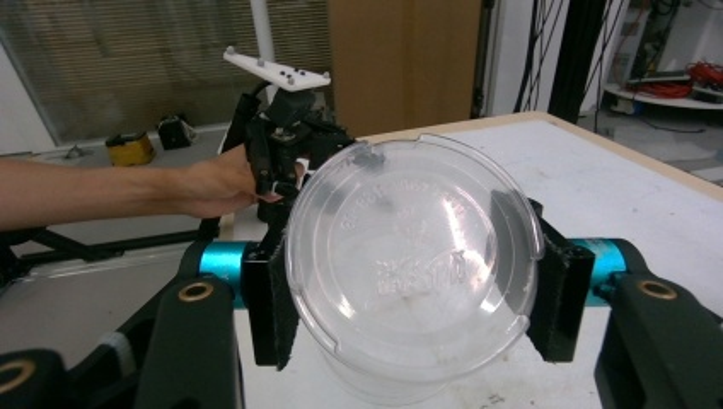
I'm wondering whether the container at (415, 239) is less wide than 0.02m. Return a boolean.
False
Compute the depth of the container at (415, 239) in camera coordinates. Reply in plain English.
The container at (415, 239) is at a depth of 8.3cm.
